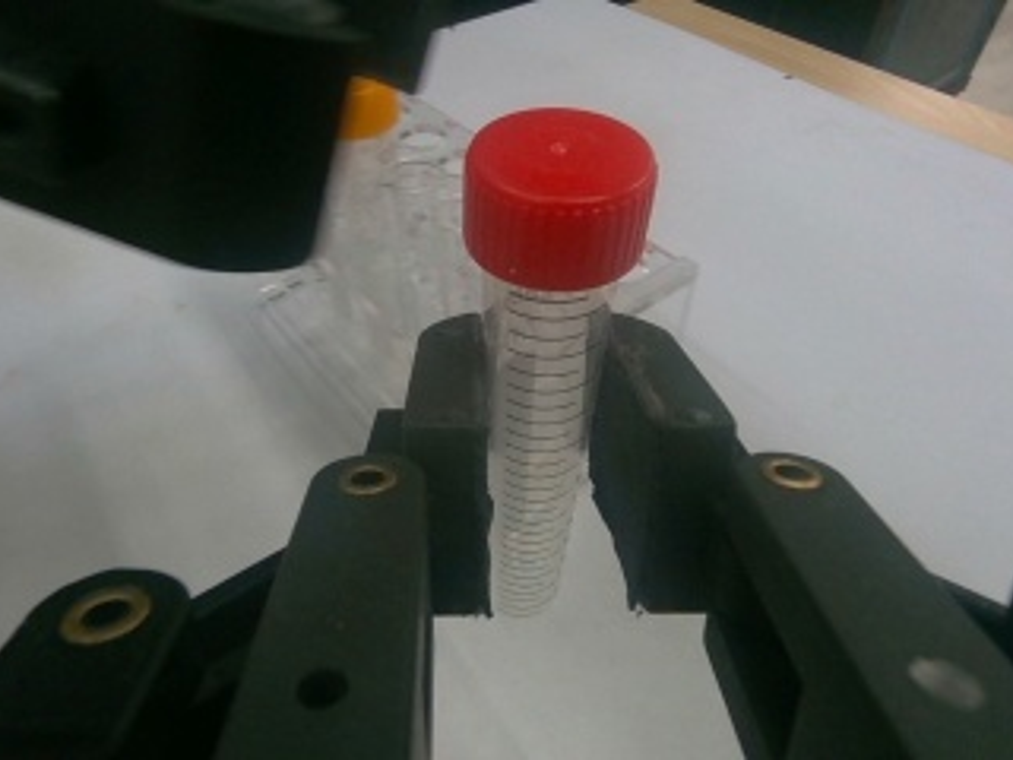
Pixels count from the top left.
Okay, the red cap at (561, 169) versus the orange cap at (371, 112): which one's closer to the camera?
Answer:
The red cap
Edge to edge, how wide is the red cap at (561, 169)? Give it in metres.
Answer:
Roughly 0.018 m
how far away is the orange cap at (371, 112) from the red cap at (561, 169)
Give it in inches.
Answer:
Roughly 4.3 in
